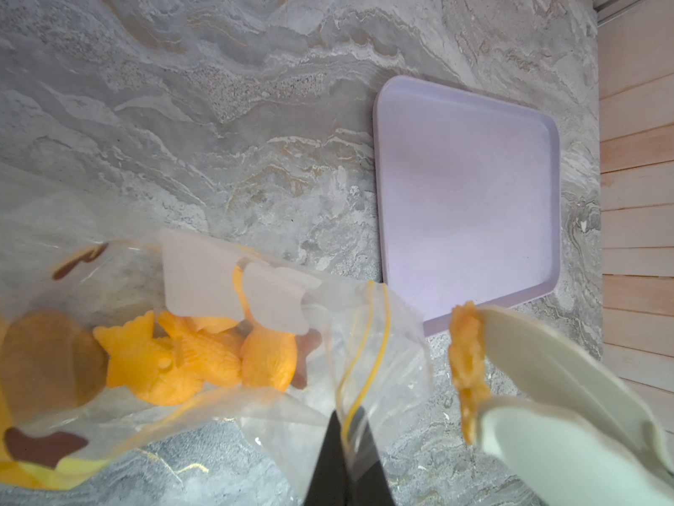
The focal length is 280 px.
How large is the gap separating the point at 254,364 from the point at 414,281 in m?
0.167

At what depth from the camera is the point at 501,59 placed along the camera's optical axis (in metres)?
0.325

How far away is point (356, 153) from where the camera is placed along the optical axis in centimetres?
23.6

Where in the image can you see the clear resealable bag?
[332,332]

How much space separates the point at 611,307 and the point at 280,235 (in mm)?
686

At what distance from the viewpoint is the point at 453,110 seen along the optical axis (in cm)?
28.7

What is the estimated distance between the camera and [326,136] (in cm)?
22.3

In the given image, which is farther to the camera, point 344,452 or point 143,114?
point 143,114

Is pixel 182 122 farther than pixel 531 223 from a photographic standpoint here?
No

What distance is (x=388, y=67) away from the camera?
249mm

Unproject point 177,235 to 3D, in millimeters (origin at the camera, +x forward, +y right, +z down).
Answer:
(171, -93, -9)

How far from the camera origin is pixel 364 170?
0.789 feet

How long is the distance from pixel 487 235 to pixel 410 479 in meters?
0.256

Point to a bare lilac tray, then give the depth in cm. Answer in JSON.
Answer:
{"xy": [467, 197], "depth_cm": 30.1}

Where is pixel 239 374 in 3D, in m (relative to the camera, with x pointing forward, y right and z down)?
(0.157, -0.053, 0.063)

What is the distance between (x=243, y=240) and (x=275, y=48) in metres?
0.128

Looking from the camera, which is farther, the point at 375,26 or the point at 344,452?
the point at 375,26

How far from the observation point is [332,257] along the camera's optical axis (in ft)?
0.751

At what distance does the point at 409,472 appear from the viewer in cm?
27.6
